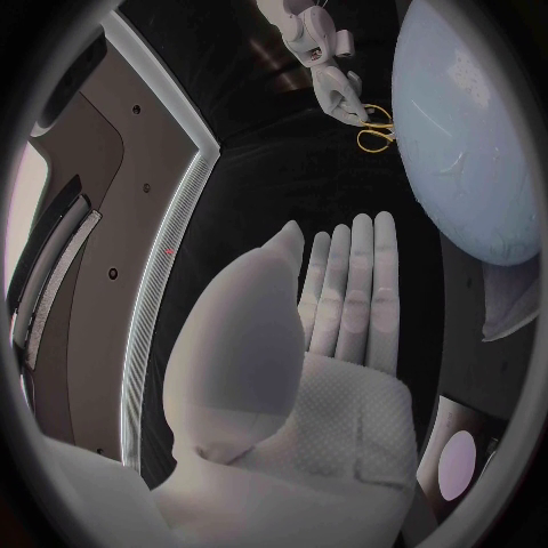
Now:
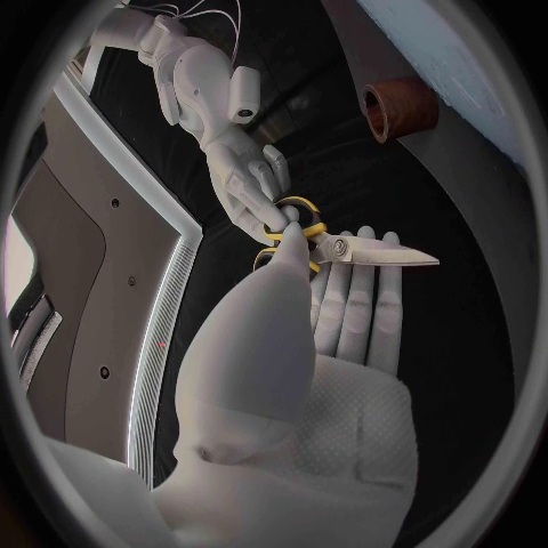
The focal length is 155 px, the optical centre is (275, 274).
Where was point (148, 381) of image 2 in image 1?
[153, 285]
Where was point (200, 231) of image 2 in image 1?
[218, 149]
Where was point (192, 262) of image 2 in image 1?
[206, 177]
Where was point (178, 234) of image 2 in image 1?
[196, 149]
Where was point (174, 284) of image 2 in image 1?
[187, 196]
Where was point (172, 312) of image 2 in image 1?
[183, 222]
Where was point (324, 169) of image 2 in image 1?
[352, 134]
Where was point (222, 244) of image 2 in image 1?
[240, 169]
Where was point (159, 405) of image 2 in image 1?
[160, 308]
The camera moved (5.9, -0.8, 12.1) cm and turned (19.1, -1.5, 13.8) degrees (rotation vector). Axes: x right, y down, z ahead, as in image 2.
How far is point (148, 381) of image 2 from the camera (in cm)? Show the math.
In image 1: (153, 285)
Lens distortion: too large to triangulate
Depth by eye: about 80.7 cm
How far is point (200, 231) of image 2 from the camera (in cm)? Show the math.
In image 1: (218, 149)
Lens distortion: too large to triangulate
Depth by eye: about 144.5 cm
